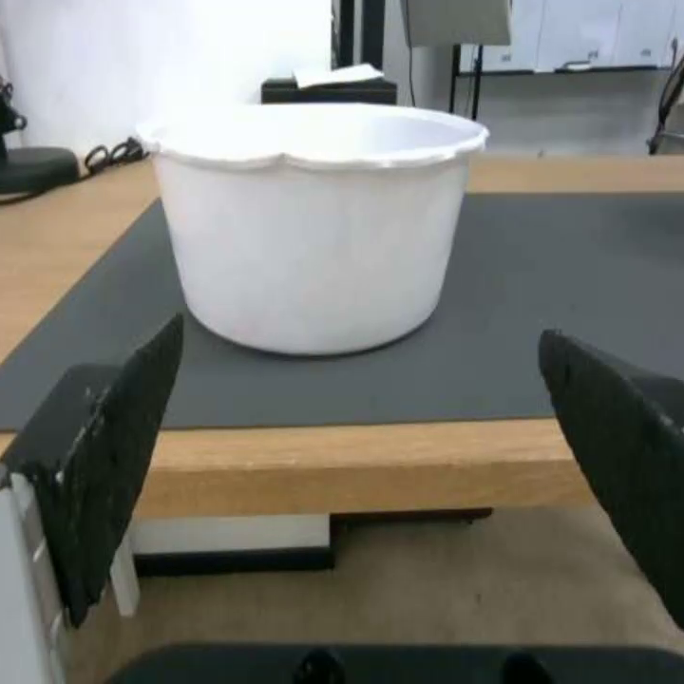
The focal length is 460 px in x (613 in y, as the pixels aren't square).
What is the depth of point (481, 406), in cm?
24.2
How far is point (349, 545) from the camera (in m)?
1.16
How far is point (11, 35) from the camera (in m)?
0.72
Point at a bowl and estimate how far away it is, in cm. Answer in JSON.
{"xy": [315, 229], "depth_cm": 23.2}
